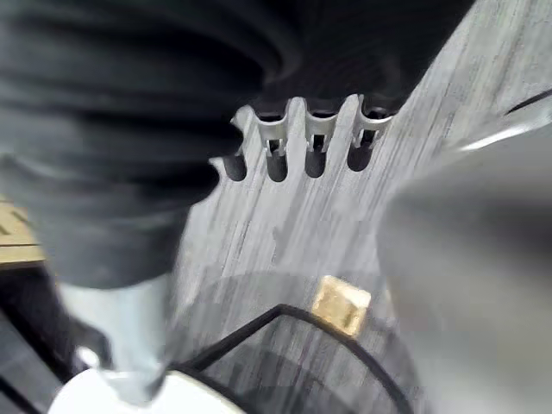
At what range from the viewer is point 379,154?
57.8 centimetres

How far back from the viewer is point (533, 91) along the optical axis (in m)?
0.467

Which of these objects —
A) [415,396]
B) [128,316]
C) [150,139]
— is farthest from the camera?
[415,396]

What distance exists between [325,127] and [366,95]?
4.5 centimetres

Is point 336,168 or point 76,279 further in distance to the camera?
point 336,168

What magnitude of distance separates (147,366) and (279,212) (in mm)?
608

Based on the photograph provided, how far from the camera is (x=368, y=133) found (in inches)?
5.49

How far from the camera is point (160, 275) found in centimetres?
7.1

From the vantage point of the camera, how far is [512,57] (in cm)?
48.4

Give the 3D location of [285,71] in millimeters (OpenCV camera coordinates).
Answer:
(4, -41, 73)

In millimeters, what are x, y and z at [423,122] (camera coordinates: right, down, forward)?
(319, -198, 541)

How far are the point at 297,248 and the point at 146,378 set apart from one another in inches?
22.84

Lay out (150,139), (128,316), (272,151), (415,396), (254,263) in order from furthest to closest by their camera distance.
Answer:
(254,263) → (415,396) → (272,151) → (128,316) → (150,139)

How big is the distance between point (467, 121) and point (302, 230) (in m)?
0.403

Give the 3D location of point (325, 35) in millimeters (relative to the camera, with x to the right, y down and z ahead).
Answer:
(14, -45, 64)

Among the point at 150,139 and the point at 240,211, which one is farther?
the point at 240,211

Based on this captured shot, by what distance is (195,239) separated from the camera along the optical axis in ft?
2.639

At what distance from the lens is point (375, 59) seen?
0.076m

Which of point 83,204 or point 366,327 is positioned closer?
point 83,204

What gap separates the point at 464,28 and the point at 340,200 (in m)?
0.423

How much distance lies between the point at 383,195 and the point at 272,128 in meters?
0.497

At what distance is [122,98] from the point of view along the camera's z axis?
0.044m

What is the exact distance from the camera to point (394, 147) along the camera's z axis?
563mm
